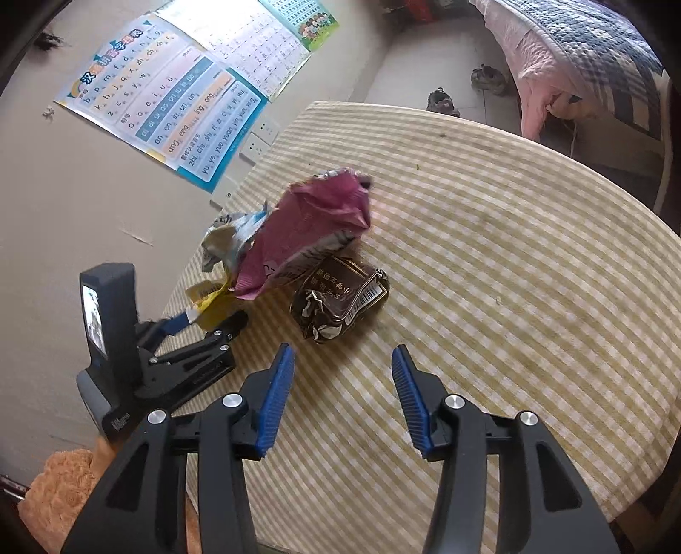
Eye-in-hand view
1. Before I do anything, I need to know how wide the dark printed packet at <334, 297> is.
60 mm.
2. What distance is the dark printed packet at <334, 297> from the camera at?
168 mm.
